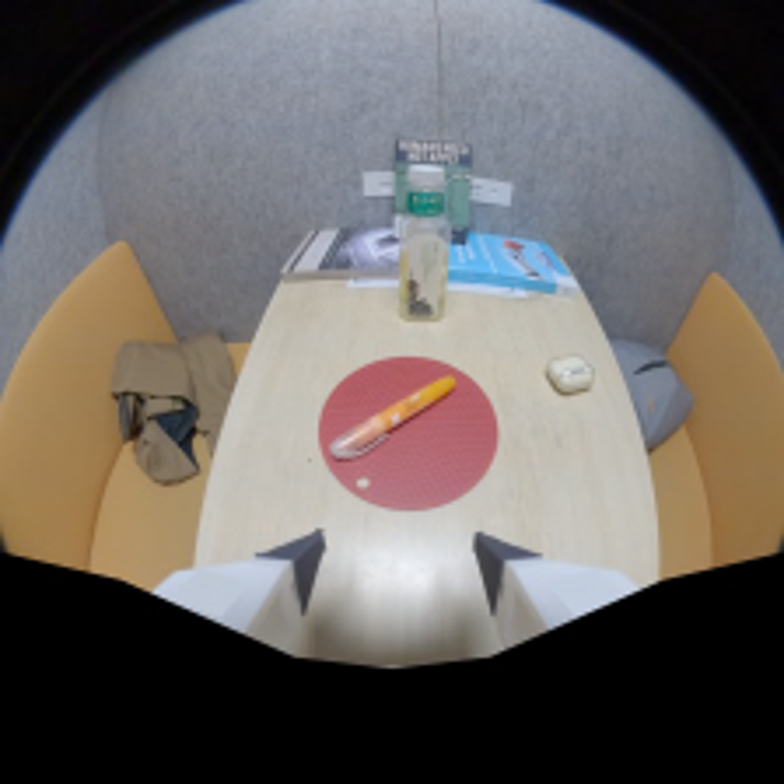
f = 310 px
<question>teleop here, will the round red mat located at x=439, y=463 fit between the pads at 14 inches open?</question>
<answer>yes</answer>
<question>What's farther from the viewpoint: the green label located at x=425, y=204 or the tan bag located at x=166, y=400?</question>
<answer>tan bag</answer>
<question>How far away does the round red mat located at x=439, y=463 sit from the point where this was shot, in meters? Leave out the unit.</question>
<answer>0.265</answer>
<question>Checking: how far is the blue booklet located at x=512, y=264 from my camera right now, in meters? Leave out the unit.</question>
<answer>0.469</answer>
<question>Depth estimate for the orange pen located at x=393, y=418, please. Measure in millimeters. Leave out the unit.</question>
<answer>275</answer>
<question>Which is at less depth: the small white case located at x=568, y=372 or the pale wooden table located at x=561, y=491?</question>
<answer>pale wooden table</answer>
